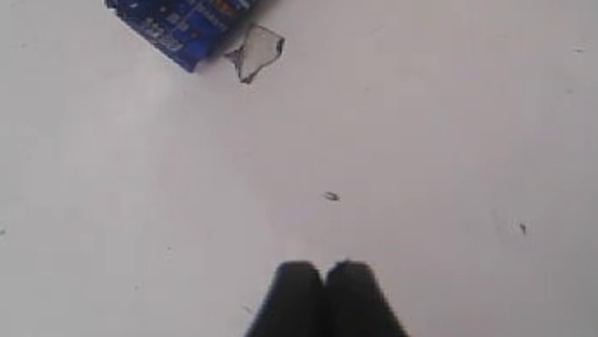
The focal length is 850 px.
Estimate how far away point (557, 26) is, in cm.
24.2
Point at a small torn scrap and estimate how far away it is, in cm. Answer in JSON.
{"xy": [263, 49], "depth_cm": 29.9}
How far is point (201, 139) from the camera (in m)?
0.294
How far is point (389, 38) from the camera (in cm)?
27.1
